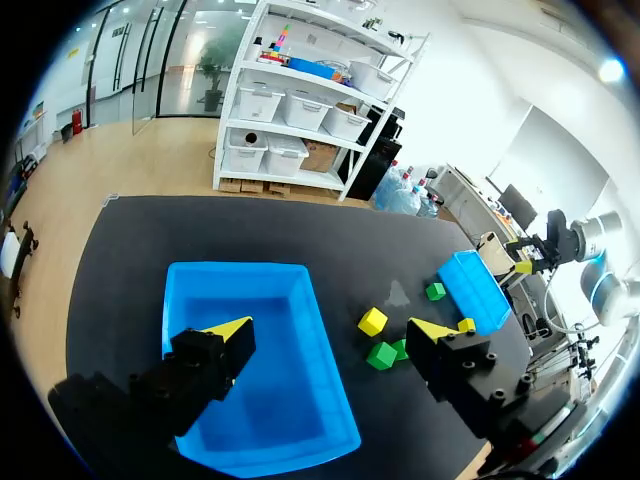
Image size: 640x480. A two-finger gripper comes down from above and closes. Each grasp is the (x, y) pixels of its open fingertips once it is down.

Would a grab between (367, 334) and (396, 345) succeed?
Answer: No

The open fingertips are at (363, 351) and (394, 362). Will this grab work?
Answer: Yes

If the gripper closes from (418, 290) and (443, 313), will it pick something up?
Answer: No

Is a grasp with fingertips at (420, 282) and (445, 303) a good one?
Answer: Yes

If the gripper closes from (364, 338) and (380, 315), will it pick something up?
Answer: Yes

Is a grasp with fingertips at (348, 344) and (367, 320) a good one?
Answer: No

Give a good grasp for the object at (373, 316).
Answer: [[356, 314], [381, 333]]

